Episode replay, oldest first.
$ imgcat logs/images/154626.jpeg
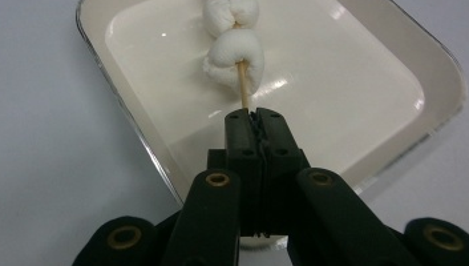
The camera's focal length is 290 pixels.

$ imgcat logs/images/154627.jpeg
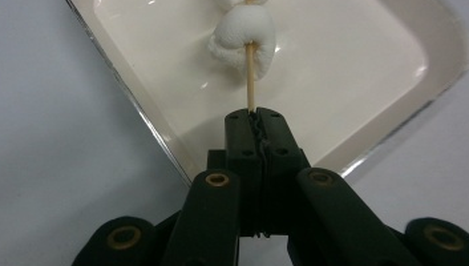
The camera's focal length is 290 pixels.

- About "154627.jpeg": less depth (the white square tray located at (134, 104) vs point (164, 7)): The white square tray located at (134, 104).
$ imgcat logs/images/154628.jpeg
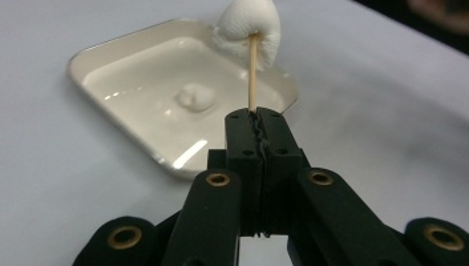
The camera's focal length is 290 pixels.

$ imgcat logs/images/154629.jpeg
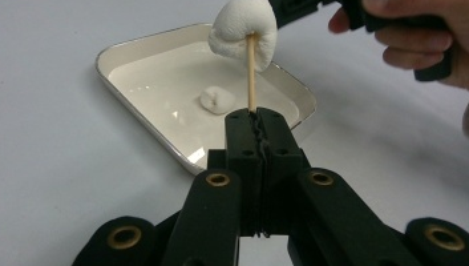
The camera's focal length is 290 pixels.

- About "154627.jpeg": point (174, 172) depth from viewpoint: 12 cm.
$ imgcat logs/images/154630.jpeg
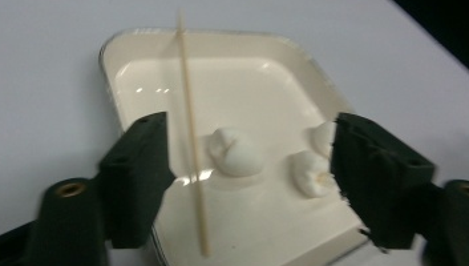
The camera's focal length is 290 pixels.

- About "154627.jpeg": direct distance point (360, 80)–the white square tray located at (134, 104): 11 cm.
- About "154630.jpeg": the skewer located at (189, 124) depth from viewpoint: 16 cm.
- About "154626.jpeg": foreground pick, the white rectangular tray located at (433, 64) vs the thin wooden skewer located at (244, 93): The thin wooden skewer.
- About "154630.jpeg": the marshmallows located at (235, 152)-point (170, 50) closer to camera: The marshmallows located at (235, 152).
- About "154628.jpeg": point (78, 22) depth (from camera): 28 cm.
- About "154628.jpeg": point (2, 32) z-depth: 24 cm.
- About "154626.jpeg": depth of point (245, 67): 12 cm.
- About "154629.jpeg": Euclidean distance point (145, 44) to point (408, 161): 27 cm.
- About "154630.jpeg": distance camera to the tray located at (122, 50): 16 cm.
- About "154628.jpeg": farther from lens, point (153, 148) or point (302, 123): Point (302, 123).
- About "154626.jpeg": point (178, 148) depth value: 13 cm.
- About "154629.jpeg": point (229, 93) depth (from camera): 25 cm.
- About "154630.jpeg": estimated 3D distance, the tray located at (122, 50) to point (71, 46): 3 cm.
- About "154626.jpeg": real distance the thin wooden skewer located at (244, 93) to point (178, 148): 4 cm.
